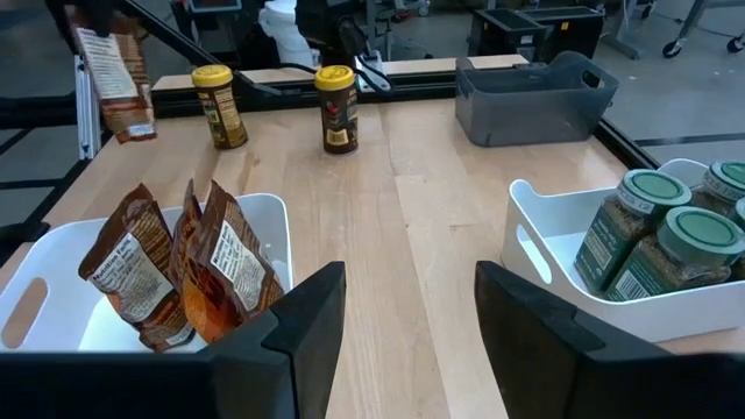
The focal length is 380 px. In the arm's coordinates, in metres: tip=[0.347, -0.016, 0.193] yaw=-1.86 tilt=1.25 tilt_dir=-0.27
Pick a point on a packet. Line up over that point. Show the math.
Packet: pixel (113, 70)
Spot straight below the gripper: below the image
Offset right in the image ≈ -0.266 m
Offset up in the image ≈ 0.289 m
Image right, in the arm's axes = (cos(yaw), sin(yaw)) = (cos(-1.86), sin(-1.86)) = (-0.285, -0.958)
Image up, in the arm's axes = (-sin(yaw), cos(yaw)) = (0.958, -0.285)
Move = offset right · image right + offset up · image up = -0.266 · (-0.285, -0.958) + 0.289 · (0.958, -0.285) = (0.353, 0.172) m
Goal = tip + move = (0.347, -0.016) + (0.353, 0.172) = (0.700, 0.156) m
Length of the move = √(0.353² + 0.172²) = 0.393 m
Lined up to begin with (within 0.02 m)? 0.393 ≥ 0.02, so no
